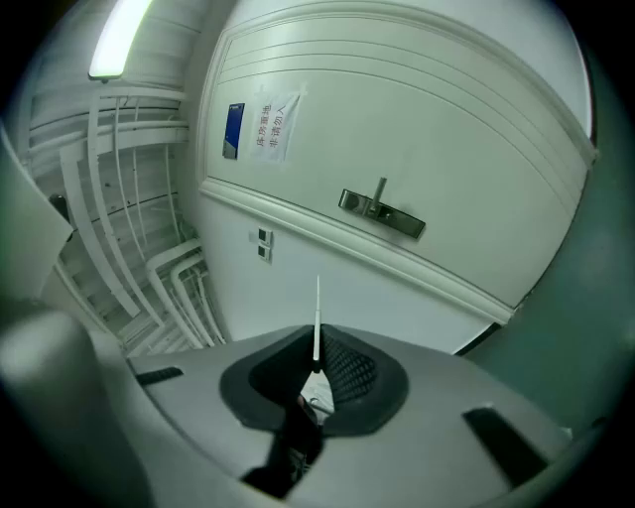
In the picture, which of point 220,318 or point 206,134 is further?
point 220,318

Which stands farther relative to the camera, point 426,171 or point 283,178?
point 283,178

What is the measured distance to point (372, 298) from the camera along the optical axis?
27.32 inches

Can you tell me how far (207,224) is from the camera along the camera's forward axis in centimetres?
94.9

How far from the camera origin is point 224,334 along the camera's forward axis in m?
2.040

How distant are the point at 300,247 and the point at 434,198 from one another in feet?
1.949

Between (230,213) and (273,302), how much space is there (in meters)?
0.654

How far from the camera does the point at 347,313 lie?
31.20 inches

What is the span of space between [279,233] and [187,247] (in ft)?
3.075

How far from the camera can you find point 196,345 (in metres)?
1.389

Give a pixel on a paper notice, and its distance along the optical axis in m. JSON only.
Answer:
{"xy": [276, 127], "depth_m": 0.499}

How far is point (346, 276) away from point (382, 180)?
0.441 m

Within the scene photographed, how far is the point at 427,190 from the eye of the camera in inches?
16.81

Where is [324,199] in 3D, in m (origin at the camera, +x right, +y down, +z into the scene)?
(0.024, -0.211, 0.579)

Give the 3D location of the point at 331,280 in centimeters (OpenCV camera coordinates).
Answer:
(6.4, 13.8, 73.6)

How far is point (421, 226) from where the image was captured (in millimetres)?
481

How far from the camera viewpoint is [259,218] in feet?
2.419

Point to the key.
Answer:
(317, 333)
